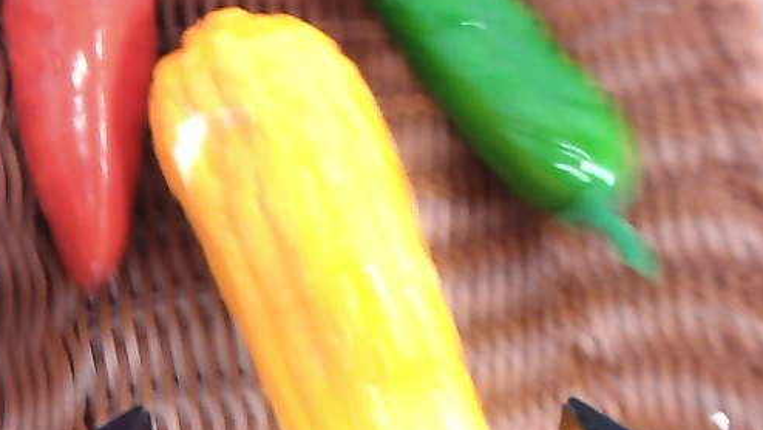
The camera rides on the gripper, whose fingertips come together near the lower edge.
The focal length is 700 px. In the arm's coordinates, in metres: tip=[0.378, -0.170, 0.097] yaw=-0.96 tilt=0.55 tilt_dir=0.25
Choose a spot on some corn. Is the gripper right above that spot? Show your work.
Corn: pixel (334, 347)
Where the gripper would land: (346, 415)
Offset right in the picture ≈ -0.003 m
Offset up in the picture ≈ 0.013 m
Picture right, in the arm's axes = (cos(yaw), sin(yaw)) = (cos(-0.96), sin(-0.96)) = (0.574, -0.819)
Picture up, in the arm's axes = (-sin(yaw), cos(yaw)) = (0.819, 0.574)
Move = offset right × picture right + offset up × picture up = -0.003 × (0.574, -0.819) + 0.013 × (0.819, 0.574) = (0.009, 0.010) m
Goal = tip + move = (0.378, -0.170) + (0.009, 0.010) = (0.387, -0.160) m
Length of the move = √(0.009² + 0.010²) = 0.013 m
Lined up (within 0.02 m)? 0.013 < 0.02, so yes
